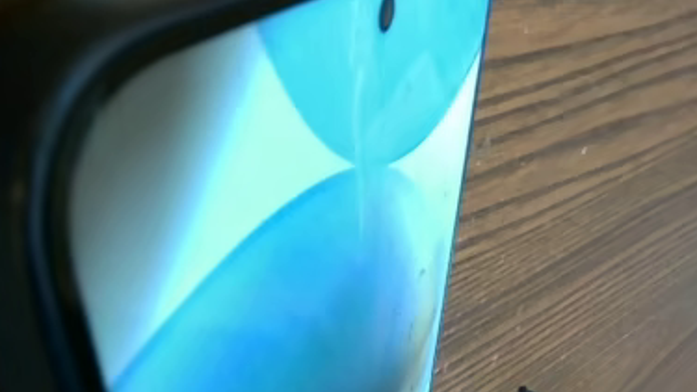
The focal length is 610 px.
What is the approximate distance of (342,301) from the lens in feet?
0.266

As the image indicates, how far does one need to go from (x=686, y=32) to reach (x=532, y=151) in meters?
0.053

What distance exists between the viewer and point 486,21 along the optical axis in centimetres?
9.4

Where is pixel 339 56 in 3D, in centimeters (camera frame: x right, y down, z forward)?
(-0.1, -1.4, 6.4)

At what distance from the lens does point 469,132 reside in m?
0.102

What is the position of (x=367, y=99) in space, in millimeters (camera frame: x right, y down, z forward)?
(2, -11, 70)

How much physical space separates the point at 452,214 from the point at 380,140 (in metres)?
0.030

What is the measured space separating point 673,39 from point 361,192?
101 mm

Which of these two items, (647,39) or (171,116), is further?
(647,39)

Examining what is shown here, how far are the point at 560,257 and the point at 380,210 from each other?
8.5 centimetres

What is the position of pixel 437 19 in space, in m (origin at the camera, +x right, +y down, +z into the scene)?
(0.011, -0.022, 0.076)

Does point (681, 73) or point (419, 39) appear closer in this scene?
point (419, 39)

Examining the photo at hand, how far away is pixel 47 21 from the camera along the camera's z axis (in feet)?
0.171

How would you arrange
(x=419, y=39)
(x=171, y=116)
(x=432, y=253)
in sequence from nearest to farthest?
(x=171, y=116)
(x=419, y=39)
(x=432, y=253)

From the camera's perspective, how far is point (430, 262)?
0.099 meters

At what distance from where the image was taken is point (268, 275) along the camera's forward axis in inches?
2.64

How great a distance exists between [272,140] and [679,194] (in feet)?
0.531

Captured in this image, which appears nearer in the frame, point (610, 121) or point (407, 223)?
point (407, 223)

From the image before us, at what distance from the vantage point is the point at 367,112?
71mm

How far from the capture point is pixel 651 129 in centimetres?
15.2

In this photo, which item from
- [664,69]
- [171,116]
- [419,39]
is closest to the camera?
[171,116]

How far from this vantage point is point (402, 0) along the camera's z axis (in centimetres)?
6.9

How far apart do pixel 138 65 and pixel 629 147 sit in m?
0.131
